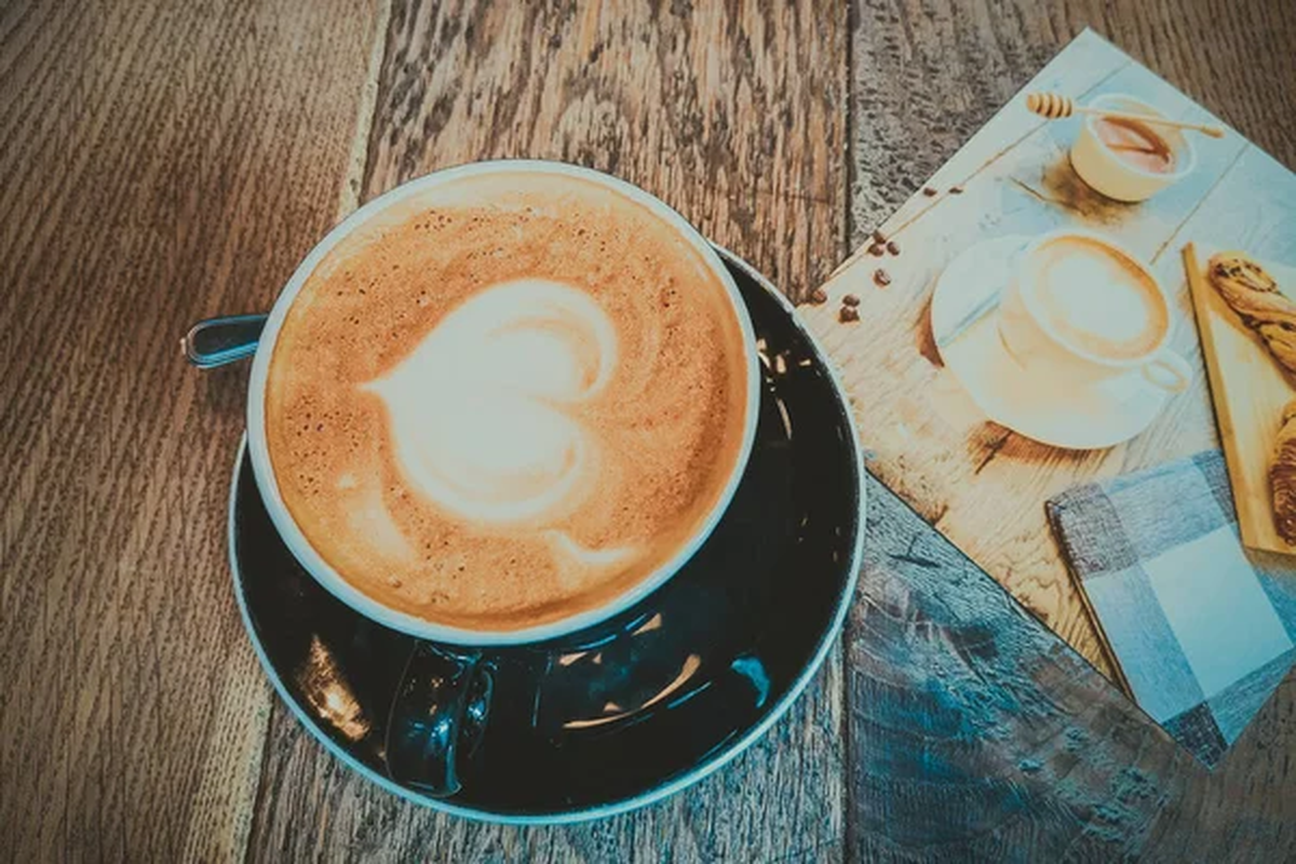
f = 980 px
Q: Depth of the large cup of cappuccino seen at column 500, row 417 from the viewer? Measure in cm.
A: 22.5 centimeters.
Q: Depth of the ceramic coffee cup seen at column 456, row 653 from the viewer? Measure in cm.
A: 20.6 centimeters.
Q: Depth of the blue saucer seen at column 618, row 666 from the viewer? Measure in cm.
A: 22.9 centimeters.
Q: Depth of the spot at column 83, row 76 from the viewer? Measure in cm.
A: 29.8 centimeters.
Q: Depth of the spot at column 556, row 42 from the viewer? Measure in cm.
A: 31.2 centimeters.
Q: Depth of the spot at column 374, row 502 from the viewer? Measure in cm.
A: 21.7 centimeters.
